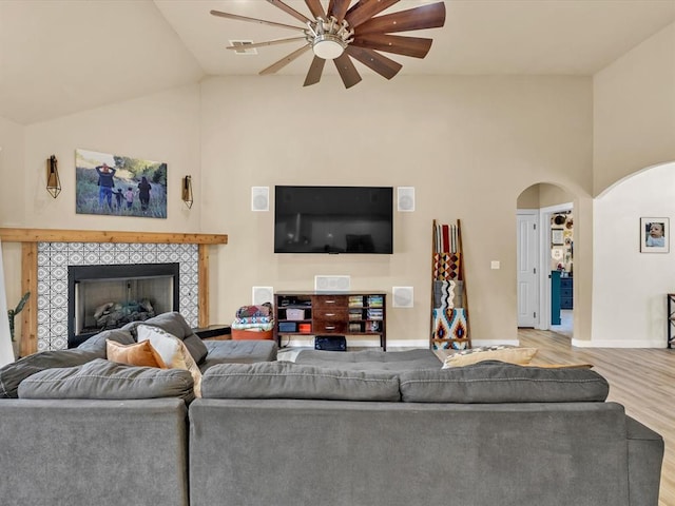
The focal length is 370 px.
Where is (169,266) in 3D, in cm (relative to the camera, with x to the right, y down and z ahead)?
(-214, 17, 465)

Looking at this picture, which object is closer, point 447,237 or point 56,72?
point 56,72

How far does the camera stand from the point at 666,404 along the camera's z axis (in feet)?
10.4

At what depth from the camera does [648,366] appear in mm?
4180

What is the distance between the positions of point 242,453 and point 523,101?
5.49 metres

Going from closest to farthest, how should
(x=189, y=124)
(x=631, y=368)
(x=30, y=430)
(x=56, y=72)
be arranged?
1. (x=30, y=430)
2. (x=56, y=72)
3. (x=631, y=368)
4. (x=189, y=124)

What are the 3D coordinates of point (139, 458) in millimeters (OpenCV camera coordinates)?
(-740, 767, 1368)

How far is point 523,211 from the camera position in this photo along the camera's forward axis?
623cm

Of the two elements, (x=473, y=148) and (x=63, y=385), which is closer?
(x=63, y=385)

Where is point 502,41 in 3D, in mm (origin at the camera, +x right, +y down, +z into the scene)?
(1895, -2428, 4199)

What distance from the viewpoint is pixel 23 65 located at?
3.12 m

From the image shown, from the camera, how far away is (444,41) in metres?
4.20

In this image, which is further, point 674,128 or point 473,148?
point 473,148

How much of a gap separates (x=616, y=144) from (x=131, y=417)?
5848mm

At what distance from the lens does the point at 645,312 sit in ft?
16.4

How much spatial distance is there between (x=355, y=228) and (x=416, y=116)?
5.81ft

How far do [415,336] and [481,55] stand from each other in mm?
3686

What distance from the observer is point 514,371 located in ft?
4.87

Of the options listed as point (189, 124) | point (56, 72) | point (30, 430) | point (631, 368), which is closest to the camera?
point (30, 430)

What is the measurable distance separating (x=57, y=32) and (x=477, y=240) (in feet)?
16.4

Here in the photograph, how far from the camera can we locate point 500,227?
5055 millimetres

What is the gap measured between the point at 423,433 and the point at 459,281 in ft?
12.4

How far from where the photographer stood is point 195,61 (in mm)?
4641
